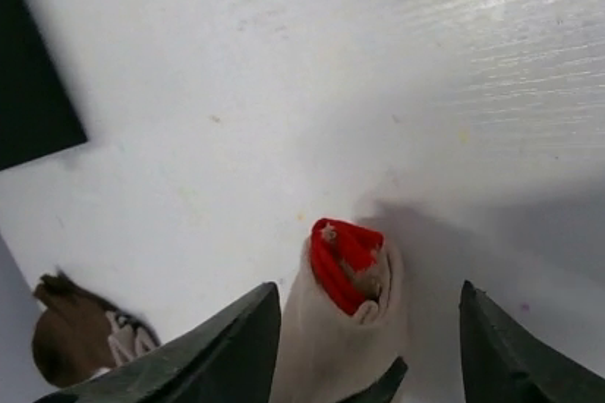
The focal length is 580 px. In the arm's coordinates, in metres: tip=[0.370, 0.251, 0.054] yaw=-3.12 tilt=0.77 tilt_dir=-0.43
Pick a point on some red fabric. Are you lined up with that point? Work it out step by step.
Red fabric: pixel (344, 246)
Going straight down, the gripper lands at: (462, 234)
Gap right in the picture ≈ -0.024 m
Gap up in the picture ≈ -0.001 m
Picture right, in the arm's axes = (cos(yaw), sin(yaw)) = (cos(-3.12), sin(-3.12)) = (-1.000, -0.022)
Picture up, in the arm's axes = (-sin(yaw), cos(yaw)) = (0.022, -1.000)
Move = gap right · picture right + gap up · picture up = -0.024 · (-1.000, -0.022) + (-0.001) · (0.022, -1.000) = (0.024, 0.002) m
Target = tip + move = (0.370, 0.251) + (0.024, 0.002) = (0.394, 0.253) m
Distance to move = √(0.024² + 0.002²) = 0.024 m
Lined up (within 0.02 m)? 0.024 ≥ 0.02, so no
